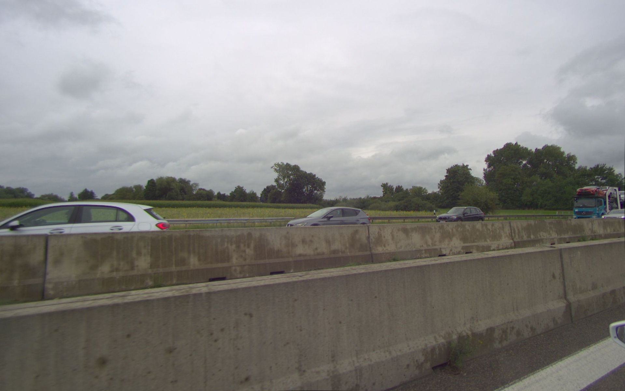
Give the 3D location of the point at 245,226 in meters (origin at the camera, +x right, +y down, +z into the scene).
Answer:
(-1.32, 0.52, 6.11)

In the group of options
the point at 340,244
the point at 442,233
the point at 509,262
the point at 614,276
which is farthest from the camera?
the point at 442,233

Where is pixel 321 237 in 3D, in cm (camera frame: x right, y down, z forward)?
(14, 82, 699)

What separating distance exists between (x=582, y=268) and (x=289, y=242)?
4.77 metres

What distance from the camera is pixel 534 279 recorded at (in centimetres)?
385

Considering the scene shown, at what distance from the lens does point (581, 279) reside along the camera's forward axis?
14.6 feet

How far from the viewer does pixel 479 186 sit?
77479 millimetres

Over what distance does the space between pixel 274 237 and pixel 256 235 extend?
0.39 meters

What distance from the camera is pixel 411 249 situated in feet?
26.9

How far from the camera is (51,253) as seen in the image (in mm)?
4680

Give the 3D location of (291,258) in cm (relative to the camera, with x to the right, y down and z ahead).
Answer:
(-48, 118, 653)

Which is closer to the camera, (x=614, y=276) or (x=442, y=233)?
(x=614, y=276)

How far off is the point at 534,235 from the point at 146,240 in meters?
12.1

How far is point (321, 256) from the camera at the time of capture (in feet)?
22.6

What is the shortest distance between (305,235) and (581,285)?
15.0ft

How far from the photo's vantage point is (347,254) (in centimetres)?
721

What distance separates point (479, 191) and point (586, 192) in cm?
4000

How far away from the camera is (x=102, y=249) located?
4981 millimetres

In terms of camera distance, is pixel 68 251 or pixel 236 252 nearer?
pixel 68 251

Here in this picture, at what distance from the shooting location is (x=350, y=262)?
23.5 ft

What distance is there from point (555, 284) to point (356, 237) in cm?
401

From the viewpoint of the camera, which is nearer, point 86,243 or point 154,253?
point 86,243

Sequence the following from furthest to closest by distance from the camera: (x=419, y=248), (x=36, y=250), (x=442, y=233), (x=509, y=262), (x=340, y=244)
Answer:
(x=442, y=233)
(x=419, y=248)
(x=340, y=244)
(x=36, y=250)
(x=509, y=262)
